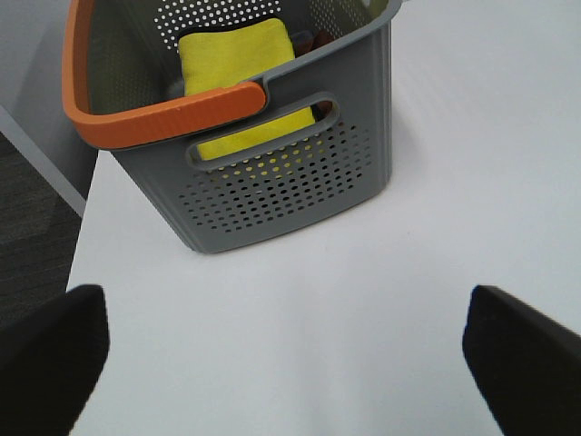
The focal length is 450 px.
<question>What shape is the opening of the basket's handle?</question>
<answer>It is a long slot with rounded ends.</answer>
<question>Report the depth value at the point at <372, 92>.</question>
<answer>12.8in.</answer>
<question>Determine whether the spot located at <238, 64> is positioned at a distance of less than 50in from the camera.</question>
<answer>Yes.</answer>
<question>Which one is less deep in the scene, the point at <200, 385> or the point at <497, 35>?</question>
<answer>The point at <200, 385>.</answer>
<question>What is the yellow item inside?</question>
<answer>The yellow item is inside a grey plastic basket with holes in its sides.</answer>
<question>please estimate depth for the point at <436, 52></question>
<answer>21.5in.</answer>
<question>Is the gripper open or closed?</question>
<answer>Open.</answer>
